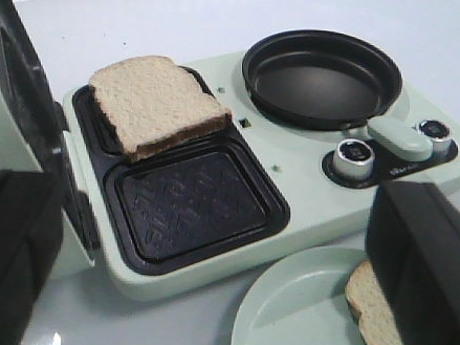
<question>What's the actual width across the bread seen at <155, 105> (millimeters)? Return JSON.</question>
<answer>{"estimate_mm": 95}</answer>
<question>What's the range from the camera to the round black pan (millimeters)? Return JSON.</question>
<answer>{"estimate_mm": 564}</answer>
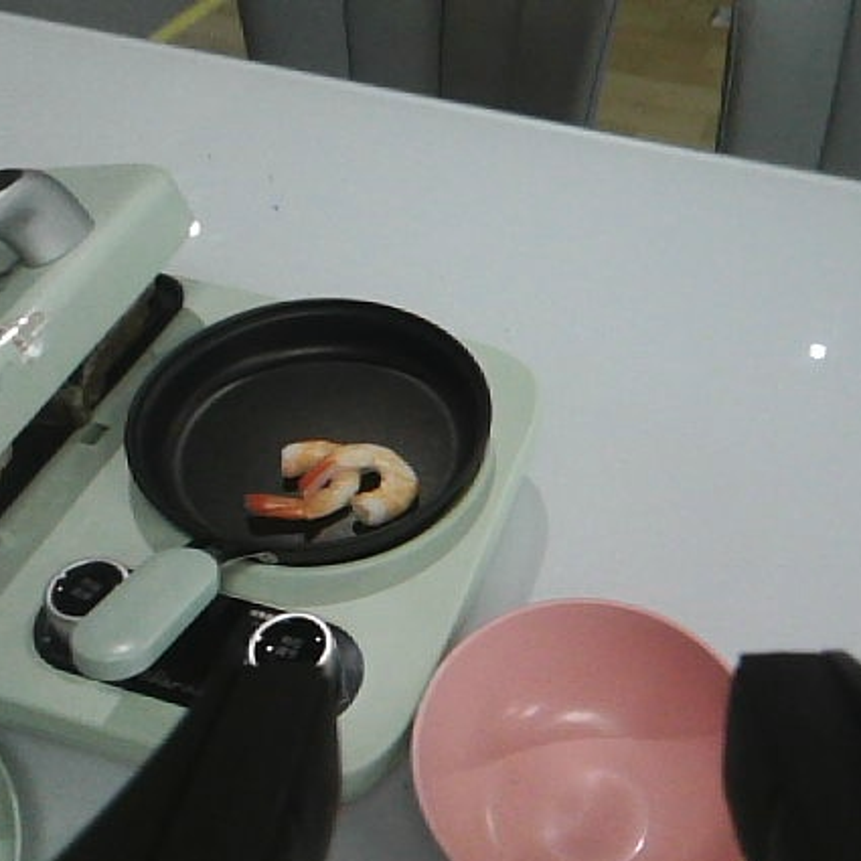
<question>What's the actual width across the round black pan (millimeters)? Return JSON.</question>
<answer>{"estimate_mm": 163}</answer>
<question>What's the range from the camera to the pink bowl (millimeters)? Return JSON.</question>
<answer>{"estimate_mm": 415}</answer>
